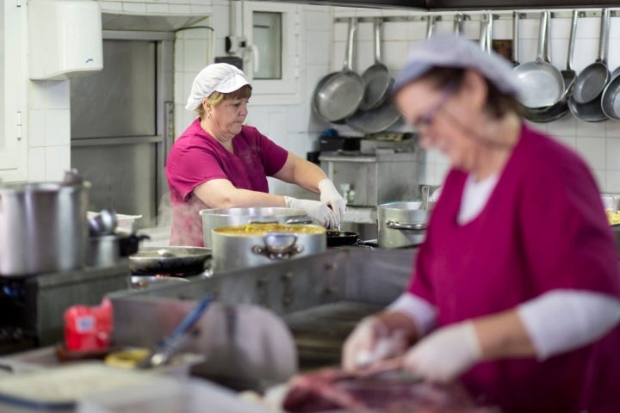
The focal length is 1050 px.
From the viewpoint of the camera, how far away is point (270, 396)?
2113 millimetres

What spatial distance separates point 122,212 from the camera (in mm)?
6449

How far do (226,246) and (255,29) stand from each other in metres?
3.95

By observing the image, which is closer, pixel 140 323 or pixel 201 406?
pixel 201 406

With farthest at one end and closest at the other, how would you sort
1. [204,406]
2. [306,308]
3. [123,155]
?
[123,155]
[306,308]
[204,406]

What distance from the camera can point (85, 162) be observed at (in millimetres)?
6184

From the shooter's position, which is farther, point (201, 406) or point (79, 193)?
point (79, 193)

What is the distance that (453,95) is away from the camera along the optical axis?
2.01 metres

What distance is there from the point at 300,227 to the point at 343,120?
376cm

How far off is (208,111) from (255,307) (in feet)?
8.11

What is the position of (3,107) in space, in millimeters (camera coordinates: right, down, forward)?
(-1531, -496, 5242)

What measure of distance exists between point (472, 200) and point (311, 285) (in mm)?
961

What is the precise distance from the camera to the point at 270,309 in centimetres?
287

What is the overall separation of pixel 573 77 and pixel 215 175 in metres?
2.98

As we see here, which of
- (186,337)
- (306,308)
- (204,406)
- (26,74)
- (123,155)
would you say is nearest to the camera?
(204,406)

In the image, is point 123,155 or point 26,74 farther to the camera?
point 123,155

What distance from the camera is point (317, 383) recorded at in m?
2.04

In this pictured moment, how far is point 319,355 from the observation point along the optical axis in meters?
2.53

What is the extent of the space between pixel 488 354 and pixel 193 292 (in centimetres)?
97

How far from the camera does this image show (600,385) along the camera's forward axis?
2234 mm

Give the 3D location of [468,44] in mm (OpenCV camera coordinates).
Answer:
(315, -322, 2086)

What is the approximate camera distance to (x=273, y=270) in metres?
2.86

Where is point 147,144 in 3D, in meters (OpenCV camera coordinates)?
(-1.01, -0.39, 6.54)
